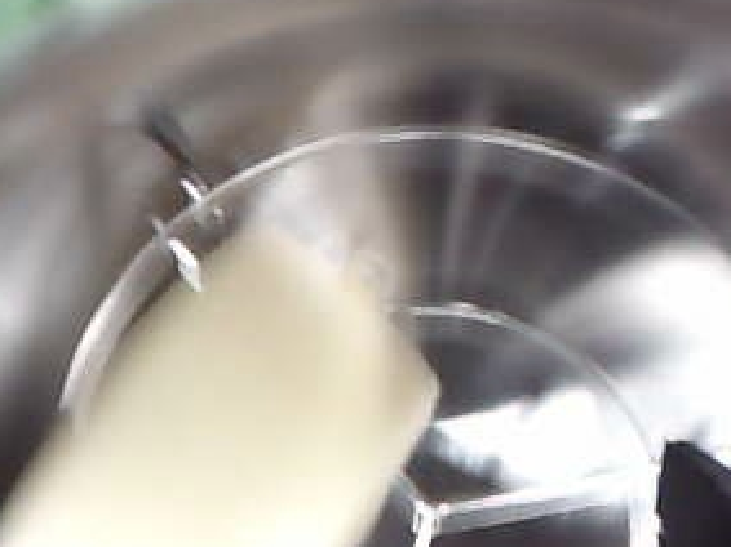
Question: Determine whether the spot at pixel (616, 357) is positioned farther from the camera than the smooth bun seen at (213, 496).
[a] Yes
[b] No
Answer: [a] Yes

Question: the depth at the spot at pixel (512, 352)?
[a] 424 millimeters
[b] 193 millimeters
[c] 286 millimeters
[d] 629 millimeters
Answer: [b] 193 millimeters

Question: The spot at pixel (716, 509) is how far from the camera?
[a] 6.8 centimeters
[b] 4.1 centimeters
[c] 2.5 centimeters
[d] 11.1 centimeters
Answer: [d] 11.1 centimeters

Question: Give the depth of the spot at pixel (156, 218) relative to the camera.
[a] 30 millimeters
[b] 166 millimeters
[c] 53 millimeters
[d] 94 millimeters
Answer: [b] 166 millimeters

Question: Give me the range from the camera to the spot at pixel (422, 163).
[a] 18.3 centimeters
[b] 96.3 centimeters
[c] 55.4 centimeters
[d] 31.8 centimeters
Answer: [a] 18.3 centimeters

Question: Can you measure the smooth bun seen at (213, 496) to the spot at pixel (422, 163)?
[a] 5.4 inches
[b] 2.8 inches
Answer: [b] 2.8 inches

